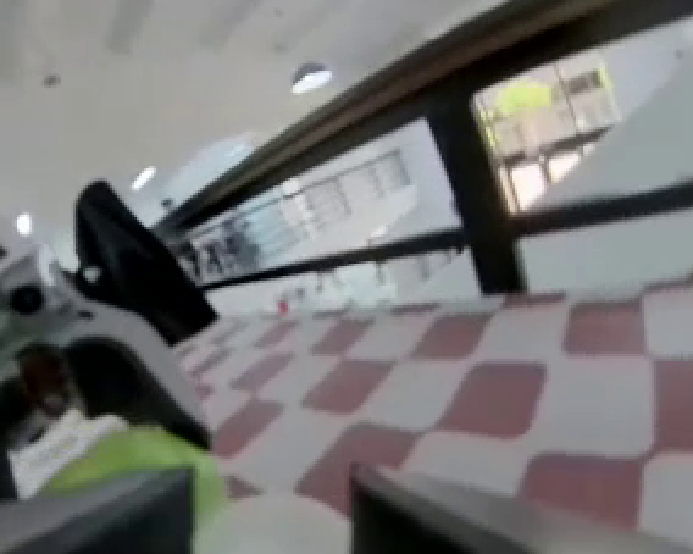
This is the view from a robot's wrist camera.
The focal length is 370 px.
What's the distance from my viewpoint to the surface at (220, 30)?

14 ft

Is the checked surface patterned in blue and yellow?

No, its checks are a dull red and white.

Depth estimate for the surface at (145, 13), please.

11 ft

From where the camera is, is the surface at (279, 472) the more distant one compared to the point at (113, 462)?

Yes

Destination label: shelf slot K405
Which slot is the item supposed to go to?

Shelf slot K405

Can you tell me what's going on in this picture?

A tilted, blurry view from a gripper shows a red-and-white checked surface beside a dark-framed railing or window, with a bright green item and some black and grey equipment at the left and a white ceiling with lights above.

